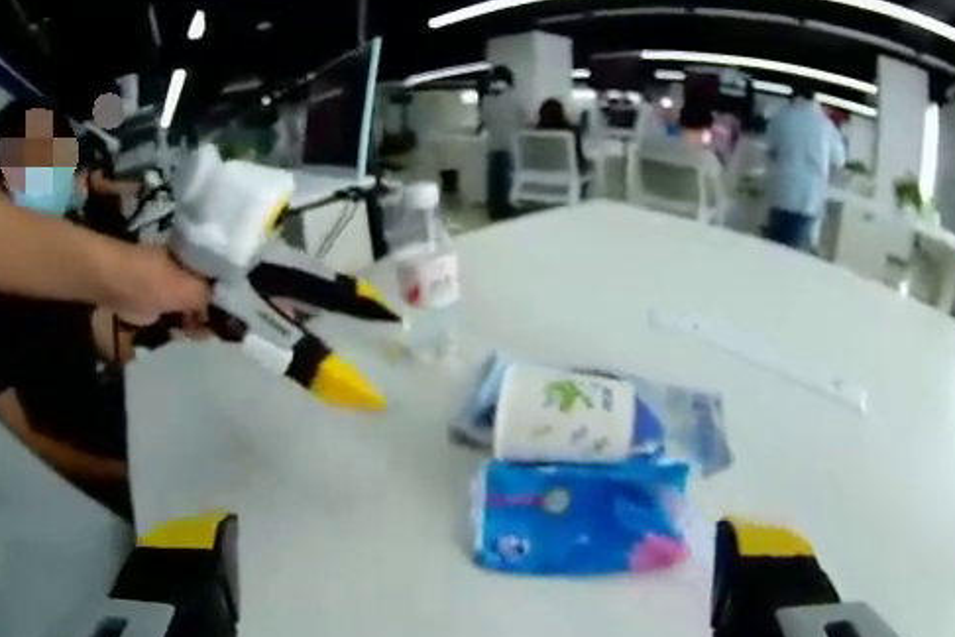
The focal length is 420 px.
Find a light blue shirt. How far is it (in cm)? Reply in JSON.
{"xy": [796, 146], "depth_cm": 165.3}
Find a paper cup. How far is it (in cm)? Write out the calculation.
Pixel: (557, 415)
Opposite edges: (560, 460), (570, 374)
Apparent size = √((570 − 560)² + (460 − 374)²) = 87 px
Physical size ≈ 5.2 cm
Depth = focal length × physical size ÷ apparent size = 420 × 5.2 ÷ 87 = 25.1 cm
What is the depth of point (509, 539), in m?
0.235
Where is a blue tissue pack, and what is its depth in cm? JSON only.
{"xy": [543, 518], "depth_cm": 24.3}
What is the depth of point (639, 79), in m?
2.669
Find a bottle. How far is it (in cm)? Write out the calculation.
Pixel: (425, 258)
Opposite edges: (398, 274), (457, 269)
Apparent size = √((457 − 398)² + (274 − 269)²) = 59 px
Physical size ≈ 5.5 cm
Depth = focal length × physical size ÷ apparent size = 420 × 5.5 ÷ 59 = 39.2 cm
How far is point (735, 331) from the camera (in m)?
0.447
